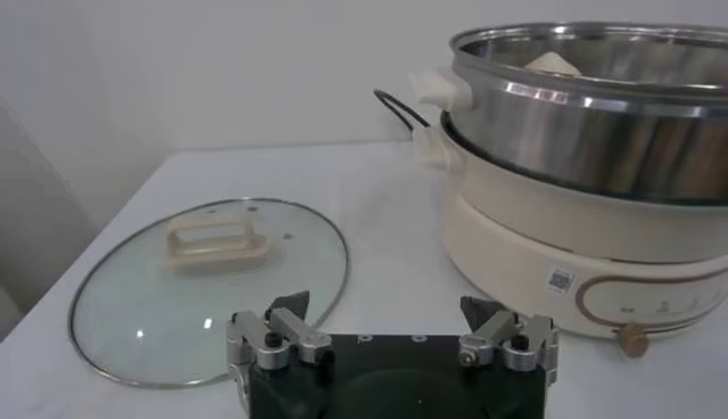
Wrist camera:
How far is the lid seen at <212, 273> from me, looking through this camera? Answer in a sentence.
In camera coordinates, the lid seen at <212, 273> has a depth of 40.3 centimetres.

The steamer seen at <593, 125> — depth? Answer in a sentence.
Measured from the camera, the steamer seen at <593, 125> is 24.2 centimetres away.

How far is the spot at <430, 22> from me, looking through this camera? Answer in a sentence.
The photo places the spot at <430, 22> at a depth of 59.7 centimetres.

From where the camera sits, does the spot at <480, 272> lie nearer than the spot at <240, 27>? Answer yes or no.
Yes

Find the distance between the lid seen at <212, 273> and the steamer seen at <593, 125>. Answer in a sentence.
Measured point to point, the lid seen at <212, 273> and the steamer seen at <593, 125> are 37.4 centimetres apart.

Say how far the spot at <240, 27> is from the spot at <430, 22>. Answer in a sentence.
Taking depth into account, the spot at <240, 27> and the spot at <430, 22> are 30.0 centimetres apart.

